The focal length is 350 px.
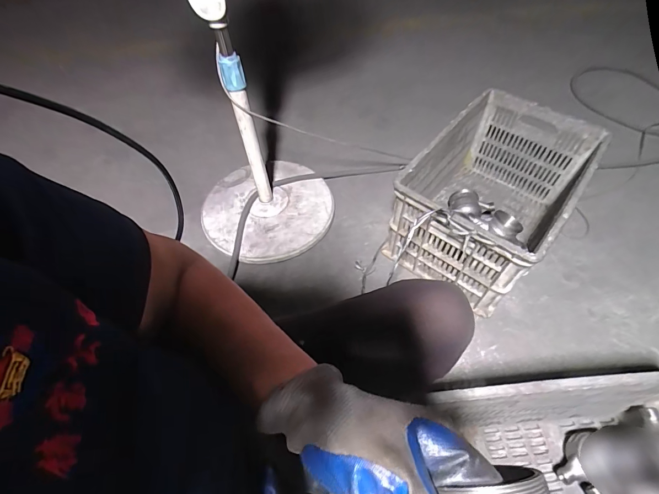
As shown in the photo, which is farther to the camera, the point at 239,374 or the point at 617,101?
the point at 617,101

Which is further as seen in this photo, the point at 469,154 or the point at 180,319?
the point at 469,154

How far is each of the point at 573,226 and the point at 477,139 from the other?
35.1 cm

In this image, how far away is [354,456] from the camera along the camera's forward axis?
7.11 inches

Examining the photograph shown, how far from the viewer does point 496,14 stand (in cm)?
130.9

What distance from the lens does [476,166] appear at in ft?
3.46

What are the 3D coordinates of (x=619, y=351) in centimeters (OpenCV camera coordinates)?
(63.5, 22.9, 76.5)

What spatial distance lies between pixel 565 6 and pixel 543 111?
2.381 feet

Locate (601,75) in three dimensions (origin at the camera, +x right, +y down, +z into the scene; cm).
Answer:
(94.8, -59.9, 121.9)

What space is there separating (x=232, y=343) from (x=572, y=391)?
0.50 meters

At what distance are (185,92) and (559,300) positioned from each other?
128.1 cm

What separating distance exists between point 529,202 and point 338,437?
1.00 m

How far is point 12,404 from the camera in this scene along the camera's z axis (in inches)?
4.89

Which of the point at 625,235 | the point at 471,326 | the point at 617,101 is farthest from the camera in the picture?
the point at 617,101

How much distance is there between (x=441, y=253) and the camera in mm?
784

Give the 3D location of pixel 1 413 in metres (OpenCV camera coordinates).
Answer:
(-0.113, 0.057, 0.121)

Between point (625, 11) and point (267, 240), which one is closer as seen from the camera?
point (267, 240)

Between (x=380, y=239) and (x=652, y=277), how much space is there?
26.91 inches

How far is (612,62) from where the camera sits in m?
1.24

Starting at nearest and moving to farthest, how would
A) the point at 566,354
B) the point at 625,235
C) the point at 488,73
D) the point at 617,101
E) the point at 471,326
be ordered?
the point at 471,326 → the point at 566,354 → the point at 625,235 → the point at 617,101 → the point at 488,73

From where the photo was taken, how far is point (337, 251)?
94.7cm

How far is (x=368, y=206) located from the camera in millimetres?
1052

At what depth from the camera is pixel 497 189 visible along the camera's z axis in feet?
3.34
